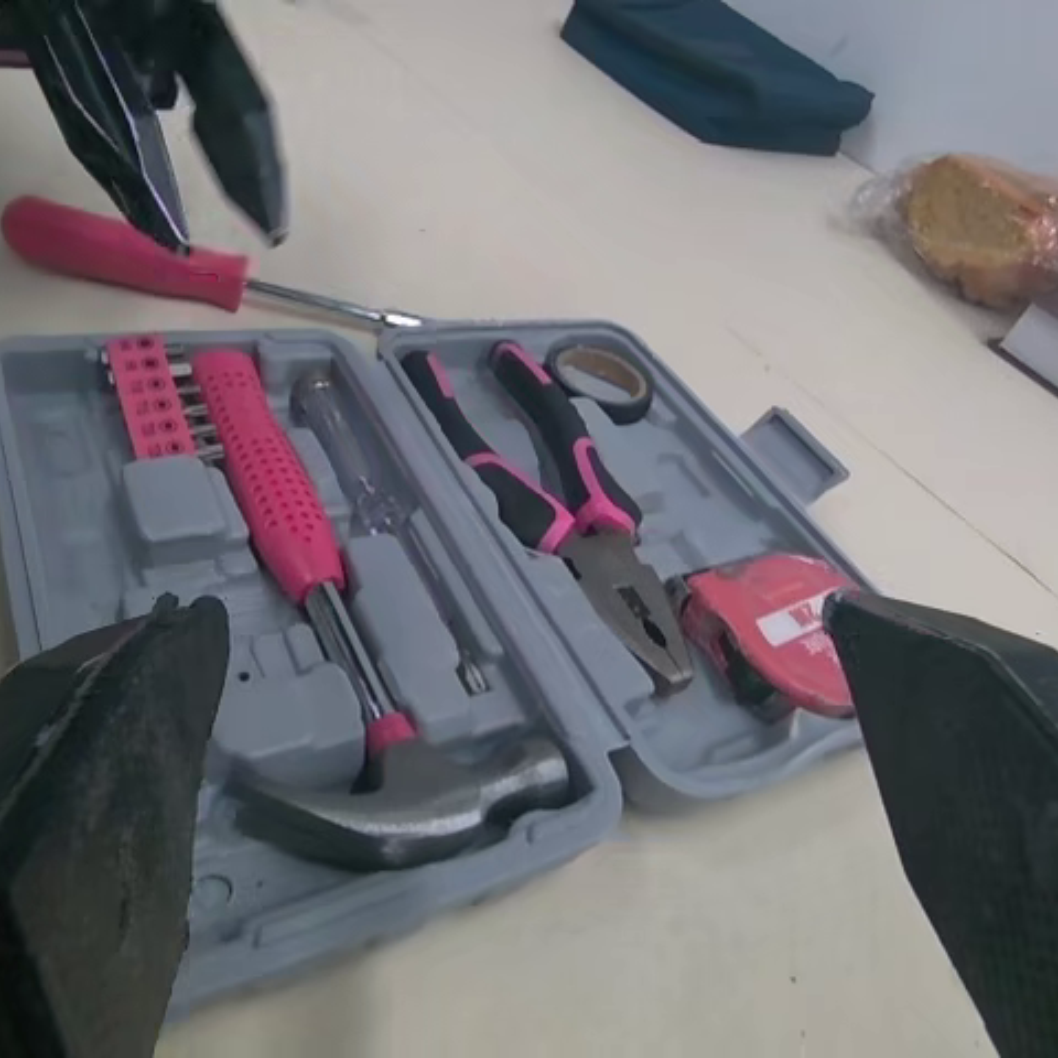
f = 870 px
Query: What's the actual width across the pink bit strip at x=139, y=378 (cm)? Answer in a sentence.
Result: A gripper closing on the pink bit strip at x=139, y=378 needs an opening of about 1.7 centimeters.
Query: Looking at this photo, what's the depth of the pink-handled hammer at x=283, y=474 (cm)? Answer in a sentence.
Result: The pink-handled hammer at x=283, y=474 has a depth from the camera of 24.4 centimeters.
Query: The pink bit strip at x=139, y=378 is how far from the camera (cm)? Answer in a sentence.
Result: The z-distance from the camera to the pink bit strip at x=139, y=378 is 26.0 centimeters.
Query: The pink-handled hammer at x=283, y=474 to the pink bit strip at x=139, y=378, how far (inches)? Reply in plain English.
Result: Straight-line distance, the pink-handled hammer at x=283, y=474 to the pink bit strip at x=139, y=378: 2.3 inches.
